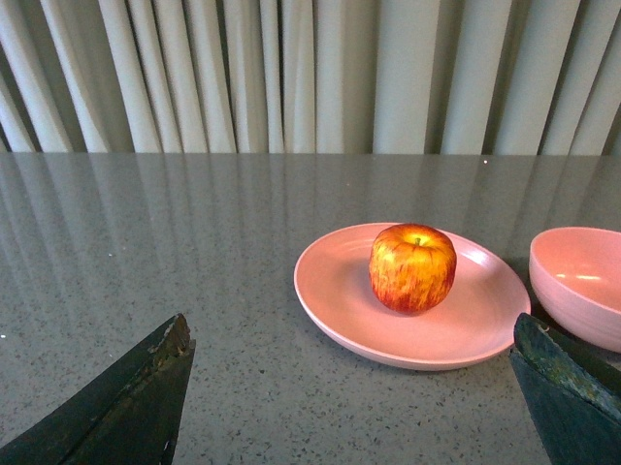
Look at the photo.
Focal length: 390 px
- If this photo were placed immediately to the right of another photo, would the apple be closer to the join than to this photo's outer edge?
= no
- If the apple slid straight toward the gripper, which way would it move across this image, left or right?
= left
